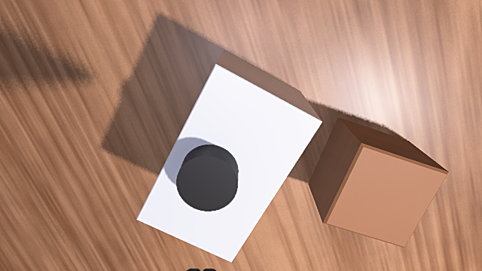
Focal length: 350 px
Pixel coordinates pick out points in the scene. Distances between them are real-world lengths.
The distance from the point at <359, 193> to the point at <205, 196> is 3.4 inches.
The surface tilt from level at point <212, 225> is 0 degrees.
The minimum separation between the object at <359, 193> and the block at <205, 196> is 1.2 inches.
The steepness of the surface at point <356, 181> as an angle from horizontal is 0 degrees.
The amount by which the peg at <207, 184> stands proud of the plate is 0.6 inches.
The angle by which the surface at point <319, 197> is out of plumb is 0 degrees.
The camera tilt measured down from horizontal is 71 degrees.
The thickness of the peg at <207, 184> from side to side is 1.1 inches.
